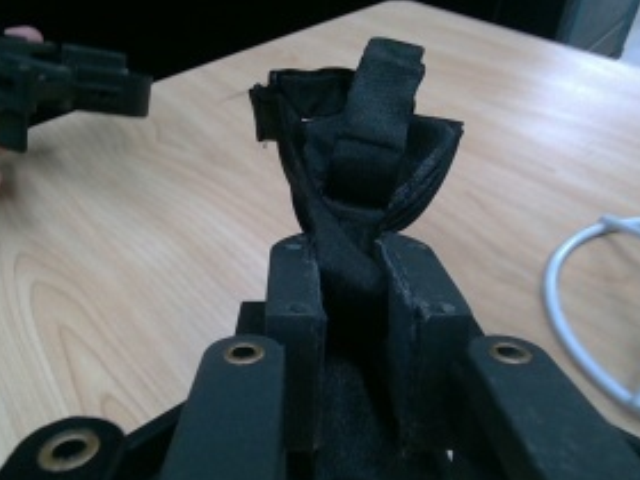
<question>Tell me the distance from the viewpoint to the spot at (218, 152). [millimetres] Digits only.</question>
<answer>343</answer>
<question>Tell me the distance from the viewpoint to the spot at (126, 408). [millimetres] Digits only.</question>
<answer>201</answer>
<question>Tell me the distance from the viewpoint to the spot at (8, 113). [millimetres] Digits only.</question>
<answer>249</answer>
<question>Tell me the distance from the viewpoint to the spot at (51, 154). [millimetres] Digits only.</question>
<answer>348</answer>
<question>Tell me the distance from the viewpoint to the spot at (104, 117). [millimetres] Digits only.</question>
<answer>386</answer>
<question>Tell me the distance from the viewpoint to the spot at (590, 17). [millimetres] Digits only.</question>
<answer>1418</answer>
